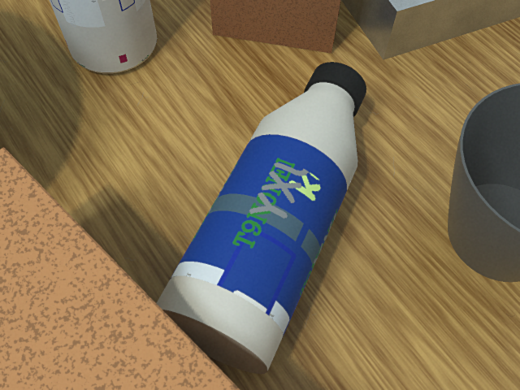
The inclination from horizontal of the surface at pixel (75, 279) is 0°.
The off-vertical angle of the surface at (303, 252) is 36°.
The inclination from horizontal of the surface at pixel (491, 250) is 77°.
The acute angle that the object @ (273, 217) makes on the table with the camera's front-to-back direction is 24°.
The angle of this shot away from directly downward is 30°.
